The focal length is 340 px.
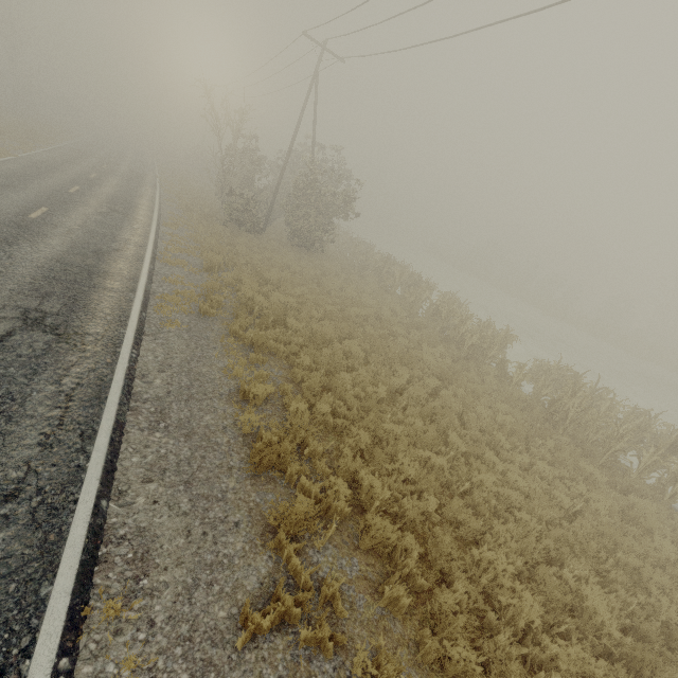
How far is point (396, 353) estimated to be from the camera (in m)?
12.6

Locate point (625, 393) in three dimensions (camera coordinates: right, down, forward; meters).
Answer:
(17.62, 3.35, 20.84)

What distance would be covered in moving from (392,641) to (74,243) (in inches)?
532

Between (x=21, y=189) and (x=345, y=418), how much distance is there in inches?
665

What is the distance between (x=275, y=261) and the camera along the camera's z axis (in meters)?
18.1

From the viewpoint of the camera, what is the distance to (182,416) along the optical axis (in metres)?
6.34

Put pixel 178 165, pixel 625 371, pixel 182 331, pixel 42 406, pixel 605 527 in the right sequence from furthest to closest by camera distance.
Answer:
1. pixel 178 165
2. pixel 625 371
3. pixel 182 331
4. pixel 605 527
5. pixel 42 406

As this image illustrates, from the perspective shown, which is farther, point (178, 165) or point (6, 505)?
point (178, 165)

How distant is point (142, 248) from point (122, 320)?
6.24 m

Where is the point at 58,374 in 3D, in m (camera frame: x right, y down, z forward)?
(-4.91, 0.62, 5.94)

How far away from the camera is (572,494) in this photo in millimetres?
8188

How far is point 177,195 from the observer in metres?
25.5

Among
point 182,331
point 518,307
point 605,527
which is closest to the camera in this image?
point 605,527

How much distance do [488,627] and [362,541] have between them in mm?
2124

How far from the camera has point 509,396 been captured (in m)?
12.7

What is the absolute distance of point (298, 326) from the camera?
11.2m

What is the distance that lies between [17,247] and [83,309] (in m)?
3.82

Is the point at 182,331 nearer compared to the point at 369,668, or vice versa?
the point at 369,668

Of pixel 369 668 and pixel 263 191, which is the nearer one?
pixel 369 668

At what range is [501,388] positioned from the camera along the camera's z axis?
503 inches

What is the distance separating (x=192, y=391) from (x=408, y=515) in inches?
192
